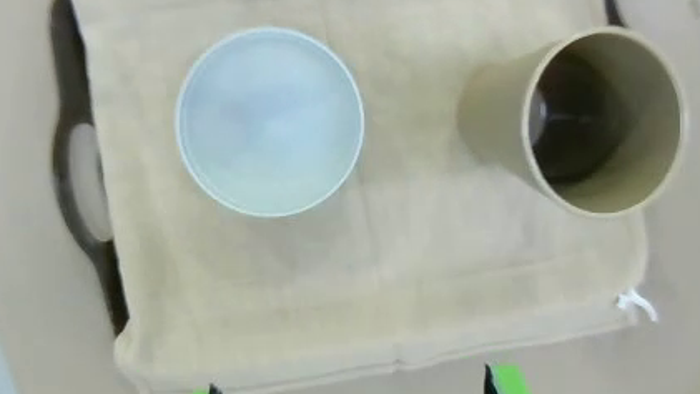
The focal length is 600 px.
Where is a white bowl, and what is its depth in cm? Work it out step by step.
Location: (268, 113)
Edge pixels: (256, 28), (283, 216)
Size in the image = √((283 - 256)² + (216 - 28)²) = 190 px
Physical size ≈ 12.5 cm
Depth = focal length × physical size / size in the image = 600 × 12.5 / 190 = 39.5 cm
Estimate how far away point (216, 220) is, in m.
0.409
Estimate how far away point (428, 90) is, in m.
0.405
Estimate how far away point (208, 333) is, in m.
0.413
